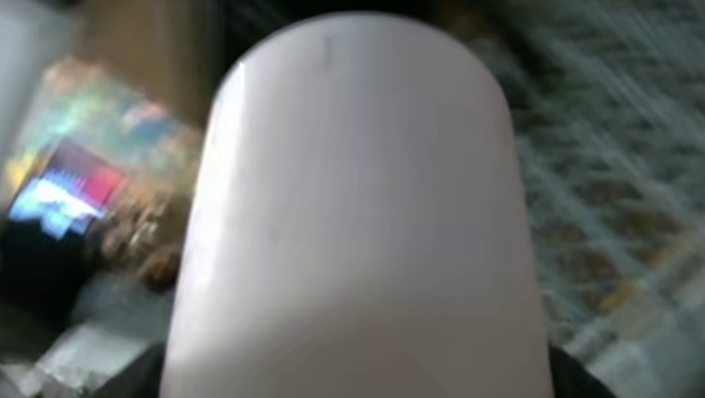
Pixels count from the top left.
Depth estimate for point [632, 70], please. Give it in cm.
54.0 cm.
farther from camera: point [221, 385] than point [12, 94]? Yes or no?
No.
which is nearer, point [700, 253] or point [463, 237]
Point [463, 237].
